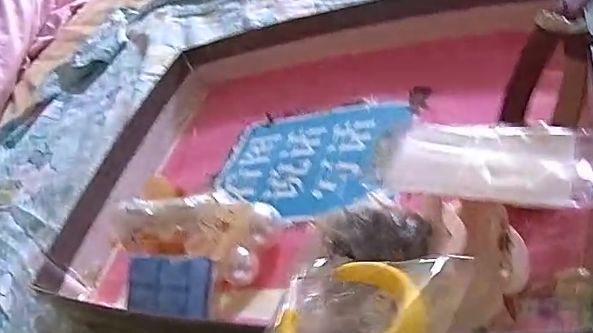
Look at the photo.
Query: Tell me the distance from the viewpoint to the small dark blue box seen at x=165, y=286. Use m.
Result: 0.243
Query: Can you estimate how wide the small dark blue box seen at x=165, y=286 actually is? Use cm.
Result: 2.7
